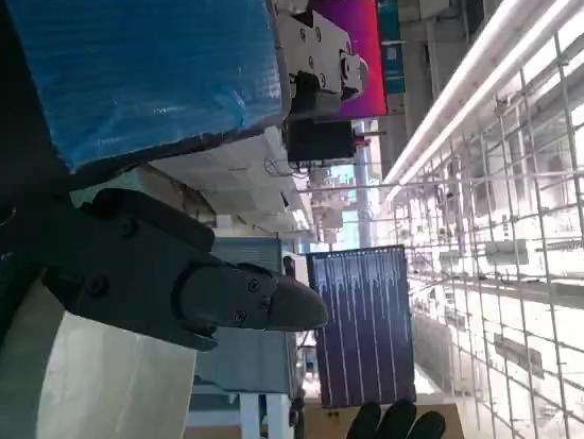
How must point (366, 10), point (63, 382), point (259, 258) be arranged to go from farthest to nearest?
point (366, 10) → point (259, 258) → point (63, 382)

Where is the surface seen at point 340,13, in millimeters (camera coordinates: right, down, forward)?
(234, -993, 1999)

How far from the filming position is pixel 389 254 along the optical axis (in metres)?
1.580

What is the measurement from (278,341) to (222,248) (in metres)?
0.322

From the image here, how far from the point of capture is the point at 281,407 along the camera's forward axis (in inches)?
50.60

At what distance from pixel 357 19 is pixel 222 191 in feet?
4.559

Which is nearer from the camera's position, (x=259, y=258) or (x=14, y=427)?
(x=14, y=427)

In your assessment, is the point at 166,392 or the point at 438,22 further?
the point at 438,22

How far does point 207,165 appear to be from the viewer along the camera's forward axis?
2415mm

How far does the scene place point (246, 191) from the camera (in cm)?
285.3

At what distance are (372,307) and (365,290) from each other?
0.230ft

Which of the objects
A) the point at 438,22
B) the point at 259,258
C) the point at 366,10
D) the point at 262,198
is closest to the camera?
the point at 259,258

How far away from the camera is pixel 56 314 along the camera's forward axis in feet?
0.842

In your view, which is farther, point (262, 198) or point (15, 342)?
point (262, 198)

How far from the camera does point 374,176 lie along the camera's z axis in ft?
17.160

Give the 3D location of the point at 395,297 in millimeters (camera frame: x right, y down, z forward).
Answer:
(395, 296, 1584)

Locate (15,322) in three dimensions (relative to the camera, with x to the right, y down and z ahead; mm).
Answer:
(-178, 66, 266)

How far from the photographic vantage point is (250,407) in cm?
128.7

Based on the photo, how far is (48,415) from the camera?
0.969 ft

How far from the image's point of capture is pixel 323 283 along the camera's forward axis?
5.226ft

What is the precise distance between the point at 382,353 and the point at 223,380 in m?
0.651

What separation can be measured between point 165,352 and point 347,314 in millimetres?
1224

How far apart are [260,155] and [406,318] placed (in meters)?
1.179
